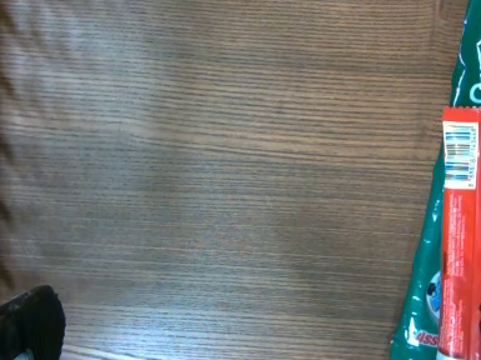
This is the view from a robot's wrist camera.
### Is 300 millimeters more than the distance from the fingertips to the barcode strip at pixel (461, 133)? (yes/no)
Yes

